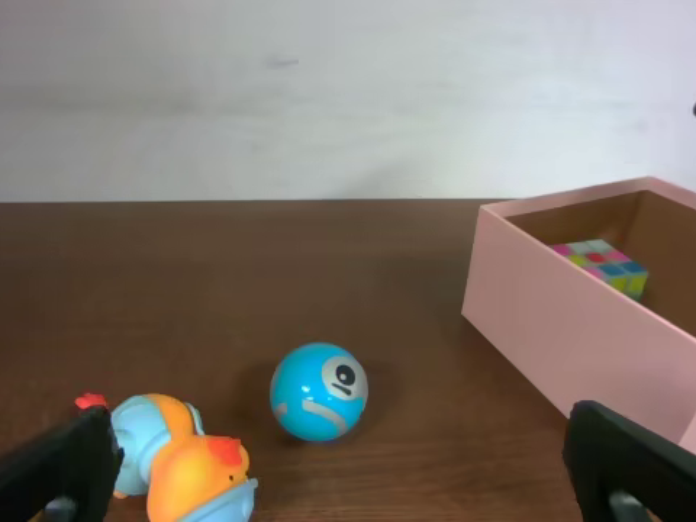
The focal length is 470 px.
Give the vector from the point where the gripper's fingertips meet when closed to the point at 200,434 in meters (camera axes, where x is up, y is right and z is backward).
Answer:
(-0.059, -0.078, -0.156)

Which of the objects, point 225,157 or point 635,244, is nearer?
point 635,244

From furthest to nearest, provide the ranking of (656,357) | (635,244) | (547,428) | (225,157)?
(225,157)
(635,244)
(547,428)
(656,357)

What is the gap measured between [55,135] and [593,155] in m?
0.674

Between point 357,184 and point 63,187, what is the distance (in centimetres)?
37.5

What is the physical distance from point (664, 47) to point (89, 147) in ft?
2.287

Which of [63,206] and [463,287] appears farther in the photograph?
[63,206]

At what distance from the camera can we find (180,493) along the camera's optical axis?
0.210 meters

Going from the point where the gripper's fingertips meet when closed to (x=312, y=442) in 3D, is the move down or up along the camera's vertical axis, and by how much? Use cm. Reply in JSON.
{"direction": "down", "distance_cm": 7.9}

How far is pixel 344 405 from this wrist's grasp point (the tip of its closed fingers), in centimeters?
17.3

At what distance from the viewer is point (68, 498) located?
8.0 cm

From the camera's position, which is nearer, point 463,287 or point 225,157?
point 463,287

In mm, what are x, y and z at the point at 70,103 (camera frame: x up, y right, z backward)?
(183, -323, -542)

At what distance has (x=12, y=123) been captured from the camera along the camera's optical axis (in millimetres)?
550

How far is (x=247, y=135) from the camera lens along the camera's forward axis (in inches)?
22.58

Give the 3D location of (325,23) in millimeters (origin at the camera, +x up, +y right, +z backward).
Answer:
(261, -25, -517)

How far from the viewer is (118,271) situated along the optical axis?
0.461 meters

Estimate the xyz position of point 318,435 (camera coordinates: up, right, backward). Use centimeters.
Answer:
(-9.9, -1.7, -26.6)

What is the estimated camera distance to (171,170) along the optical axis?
1.937 feet

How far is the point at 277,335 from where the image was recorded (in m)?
0.380

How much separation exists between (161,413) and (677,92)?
2.193ft

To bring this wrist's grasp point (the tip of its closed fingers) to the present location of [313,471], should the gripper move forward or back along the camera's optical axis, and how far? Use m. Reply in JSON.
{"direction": "forward", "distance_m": 0.177}

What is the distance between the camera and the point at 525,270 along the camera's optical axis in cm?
32.6

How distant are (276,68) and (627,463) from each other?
1.775 ft

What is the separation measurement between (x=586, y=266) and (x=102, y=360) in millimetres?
379

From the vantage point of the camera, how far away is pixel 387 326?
39.2cm

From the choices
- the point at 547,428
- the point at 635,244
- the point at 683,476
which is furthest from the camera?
the point at 635,244
